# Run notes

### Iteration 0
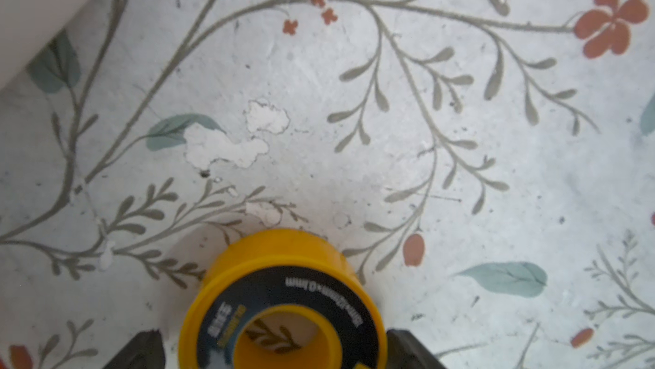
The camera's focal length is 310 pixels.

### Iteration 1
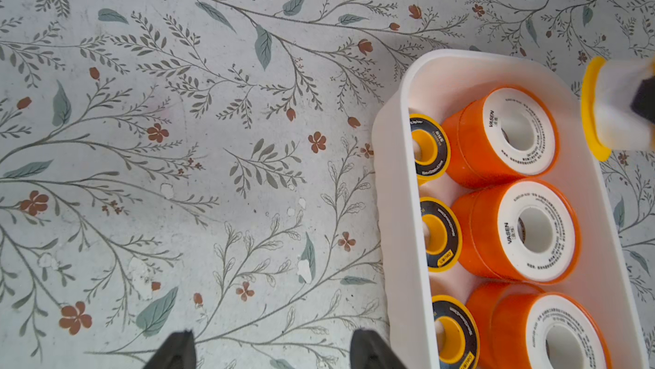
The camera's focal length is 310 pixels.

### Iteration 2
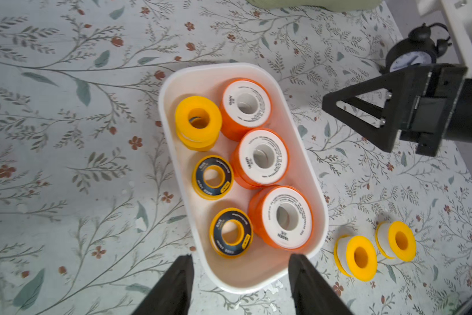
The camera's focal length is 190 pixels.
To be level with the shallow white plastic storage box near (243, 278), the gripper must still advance 2.6 inches.
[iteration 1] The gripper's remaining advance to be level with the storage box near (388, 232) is 4.9 inches.
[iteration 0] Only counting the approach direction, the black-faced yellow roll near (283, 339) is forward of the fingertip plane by 0.2 inches.
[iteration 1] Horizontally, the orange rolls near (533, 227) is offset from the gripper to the right.
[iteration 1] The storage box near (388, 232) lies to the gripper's right.
